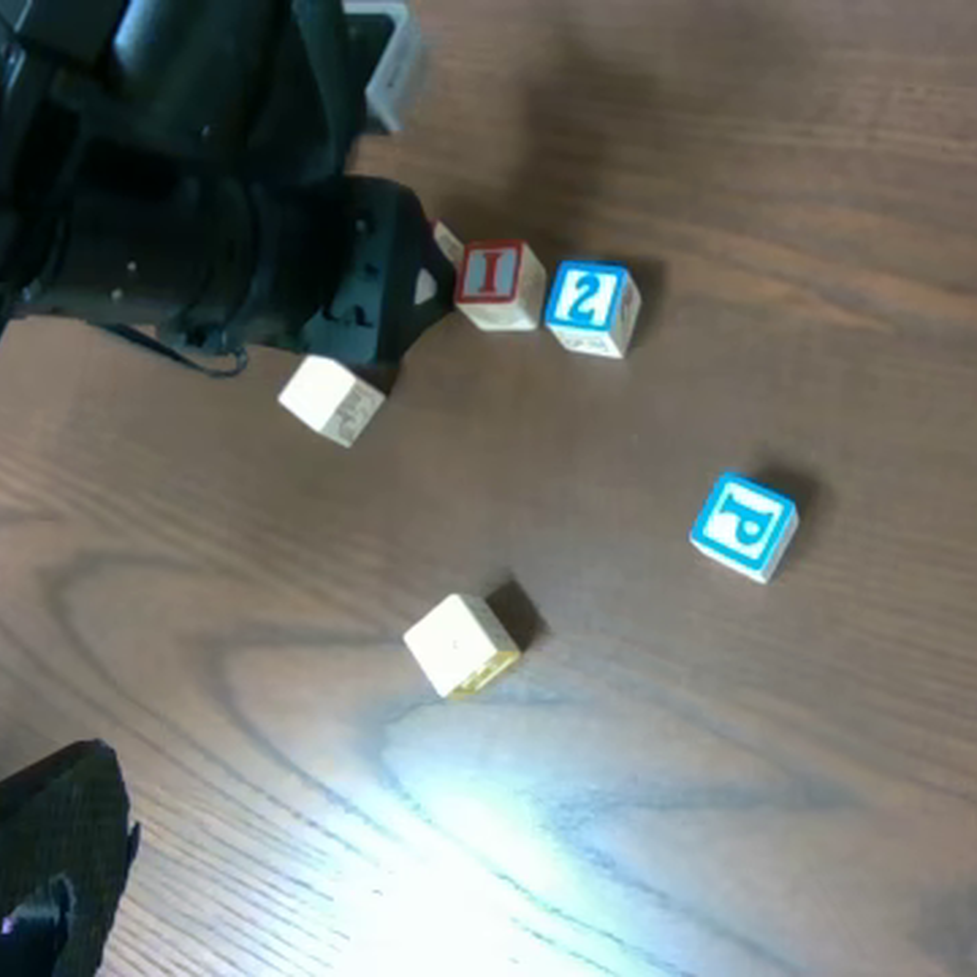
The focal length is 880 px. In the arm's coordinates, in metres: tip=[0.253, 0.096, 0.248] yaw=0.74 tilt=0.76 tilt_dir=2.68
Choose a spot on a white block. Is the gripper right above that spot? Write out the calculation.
White block: pixel (329, 397)
Where the gripper would land: (770, 752)
Error right in the image ≈ -0.182 m
Error up in the image ≈ 0.152 m
Image right, in the arm's axes = (cos(yaw), sin(yaw)) = (cos(0.74), sin(0.74)) = (0.738, 0.674)
Image up, in the arm's axes = (-sin(yaw), cos(yaw)) = (-0.674, 0.738)
Move = error right × image right + error up × image up = -0.182 × (0.738, 0.674) + 0.152 × (-0.674, 0.738) = (-0.237, -0.010) m
Goal = tip + move = (0.253, 0.096) + (-0.237, -0.010) = (0.016, 0.086) m
Distance to move = √((-0.237)² + (-0.010)²) = 0.237 m
Lined up (within 0.02 m)? 0.237 ≥ 0.02, so no
